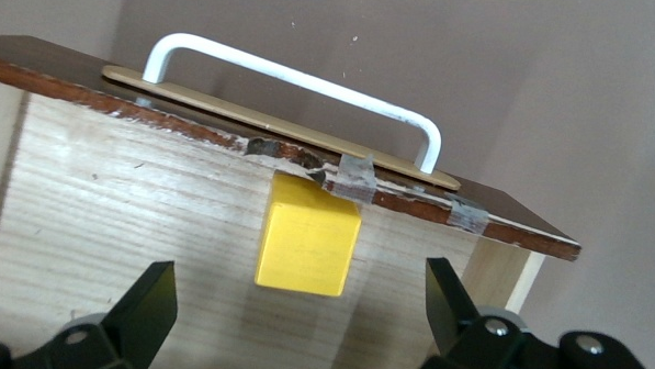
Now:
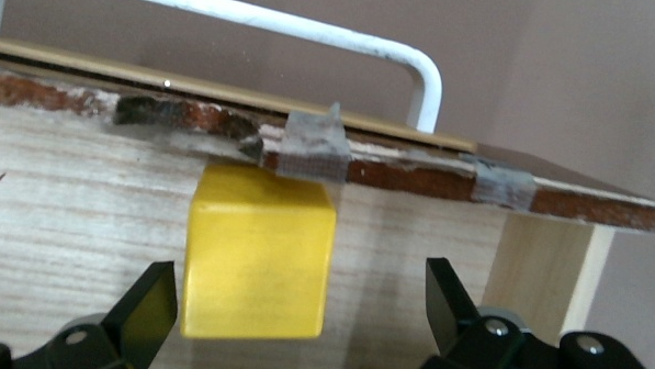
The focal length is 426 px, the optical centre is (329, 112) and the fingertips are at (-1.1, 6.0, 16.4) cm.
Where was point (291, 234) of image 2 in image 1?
[331, 229]
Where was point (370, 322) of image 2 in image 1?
[371, 296]
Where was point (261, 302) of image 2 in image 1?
[307, 269]
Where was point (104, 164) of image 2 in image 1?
[207, 164]
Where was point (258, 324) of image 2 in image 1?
[303, 282]
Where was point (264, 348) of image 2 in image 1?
[295, 304]
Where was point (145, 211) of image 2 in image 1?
[229, 199]
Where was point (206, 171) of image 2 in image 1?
[276, 179]
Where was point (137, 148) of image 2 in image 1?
[230, 157]
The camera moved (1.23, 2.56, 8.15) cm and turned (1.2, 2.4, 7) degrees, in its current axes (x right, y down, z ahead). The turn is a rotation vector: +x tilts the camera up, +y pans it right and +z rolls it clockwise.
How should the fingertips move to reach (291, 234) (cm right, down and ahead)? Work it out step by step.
Same point in image 1: (331, 229)
Lens distortion: small
With the camera's turn undone = (331, 229) rotated by (-1.2, -2.4, -7) degrees = (328, 239)
Parallax in x = 328 - 291 = 37 px
Pixels from centre = 328 - 329 = -1 px
Depth = (focal length * move right - pixels from centre * move ahead) / parallax = (426 * 1.23 - (-1) * 8.15) / 37 = (523.98 - (-8.15)) / 37 = 532.13 / 37 = 14.4 cm
Right of the camera = (x - centre x) * depth / focal length = (291 - 329) * 14.4 / 426 = -1.3 cm
Down from the camera = (y - centre y) * depth / focal length = (234 - 112) * 14.4 / 426 = 4.1 cm
Offset = (right, down, depth) - fingertips = (-1.3, 4.1, 14.4) - (-1.1, 6.0, 16.4) = (-0.2, -1.9, -2.0) cm
Between the fingers? no
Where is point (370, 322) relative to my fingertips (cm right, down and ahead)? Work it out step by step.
Same point in image 1: (371, 296)
Lens distortion: small
With the camera's turn undone = (371, 296) rotated by (-1.2, -2.4, -7) degrees = (376, 300)
Parallax in y = 300 - 322 = -22 px
Pixels from centre = 300 - 112 = 188 px
Depth = (focal length * move down - pixels from centre * move ahead) / parallax = (426 * 2.56 - 188 * 8.15) / (-22) = (1090.56 - 1532.2) / (-22) = -441.64 / (-22) = 20.1 cm
Right of the camera = (x - centre x) * depth / focal length = (370 - 329) * 20.1 / 426 = 1.9 cm
Down from the camera = (y - centre y) * depth / focal length = (322 - 112) * 20.1 / 426 = 9.9 cm
Offset = (right, down, depth) - fingertips = (1.9, 9.9, 20.1) - (-1.1, 6.0, 16.4) = (3.0, 3.9, 3.7) cm
Between the fingers? no
